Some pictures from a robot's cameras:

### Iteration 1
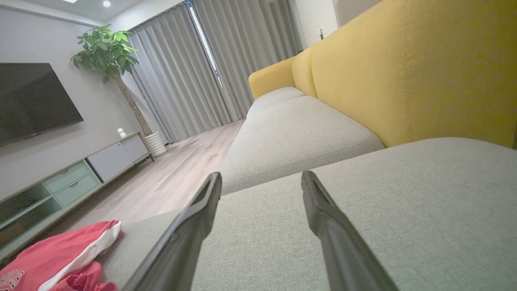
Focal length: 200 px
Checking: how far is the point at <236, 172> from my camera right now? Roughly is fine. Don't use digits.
sixty-six centimetres


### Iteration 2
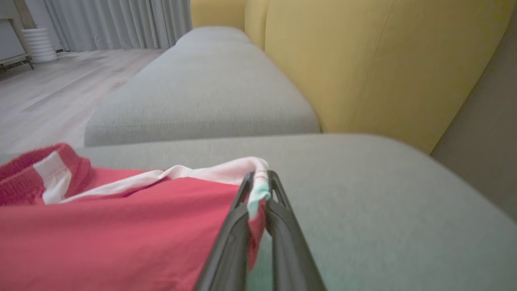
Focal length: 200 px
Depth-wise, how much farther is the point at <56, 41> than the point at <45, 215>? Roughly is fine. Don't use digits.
two hundred fifty centimetres

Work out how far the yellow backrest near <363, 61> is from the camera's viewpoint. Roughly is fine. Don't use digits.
thirty-nine centimetres

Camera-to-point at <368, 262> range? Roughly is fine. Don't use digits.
fifteen centimetres

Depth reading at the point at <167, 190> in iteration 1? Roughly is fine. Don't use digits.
one hundred seventy-three centimetres


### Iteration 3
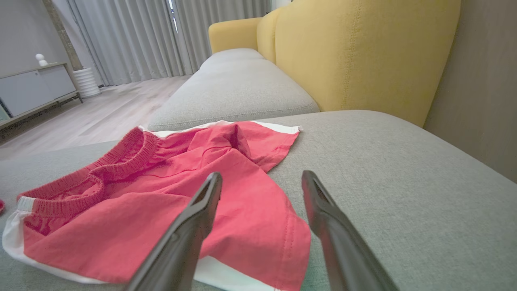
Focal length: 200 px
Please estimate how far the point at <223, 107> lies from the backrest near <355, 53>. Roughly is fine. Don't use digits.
thirty-nine centimetres


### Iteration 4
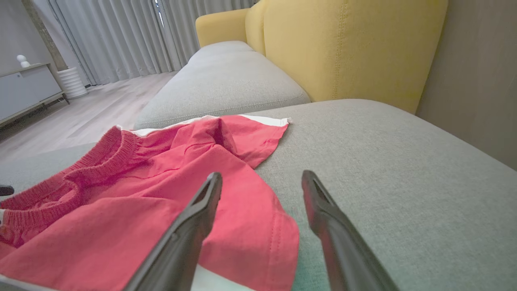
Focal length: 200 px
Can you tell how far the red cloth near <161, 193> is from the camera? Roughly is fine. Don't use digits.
eighteen centimetres

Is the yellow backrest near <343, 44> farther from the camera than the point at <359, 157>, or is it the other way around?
the yellow backrest near <343, 44>

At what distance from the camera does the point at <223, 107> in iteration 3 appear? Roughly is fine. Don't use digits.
sixty-one centimetres

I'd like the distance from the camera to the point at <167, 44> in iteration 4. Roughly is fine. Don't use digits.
three hundred nine centimetres

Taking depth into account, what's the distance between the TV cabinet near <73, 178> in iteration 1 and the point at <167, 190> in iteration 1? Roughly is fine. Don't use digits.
one hundred one centimetres

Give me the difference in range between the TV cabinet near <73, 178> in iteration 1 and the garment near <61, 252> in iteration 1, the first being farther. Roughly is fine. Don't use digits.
one hundred fifty-two centimetres

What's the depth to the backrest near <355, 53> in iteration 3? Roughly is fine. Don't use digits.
fifty centimetres

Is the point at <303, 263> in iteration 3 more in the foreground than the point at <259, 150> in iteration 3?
yes

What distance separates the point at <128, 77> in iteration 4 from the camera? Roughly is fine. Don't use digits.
three hundred twenty-seven centimetres

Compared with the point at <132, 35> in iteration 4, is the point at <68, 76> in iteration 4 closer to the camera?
yes

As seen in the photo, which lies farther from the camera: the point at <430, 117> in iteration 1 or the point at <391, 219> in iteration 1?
the point at <430, 117> in iteration 1

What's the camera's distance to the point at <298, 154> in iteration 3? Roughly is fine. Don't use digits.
twenty-nine centimetres

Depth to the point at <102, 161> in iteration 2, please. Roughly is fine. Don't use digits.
twenty-six centimetres

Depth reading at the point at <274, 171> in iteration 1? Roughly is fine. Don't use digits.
sixty-one centimetres

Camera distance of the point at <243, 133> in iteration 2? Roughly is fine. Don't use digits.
forty-five centimetres

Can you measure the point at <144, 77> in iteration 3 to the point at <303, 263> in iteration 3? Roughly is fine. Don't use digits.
four hundred seven centimetres

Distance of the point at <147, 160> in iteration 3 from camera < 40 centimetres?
yes

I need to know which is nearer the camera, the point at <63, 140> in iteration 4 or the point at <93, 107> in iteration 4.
the point at <63, 140> in iteration 4

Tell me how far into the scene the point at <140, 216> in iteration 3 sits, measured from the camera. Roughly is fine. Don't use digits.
eighteen centimetres

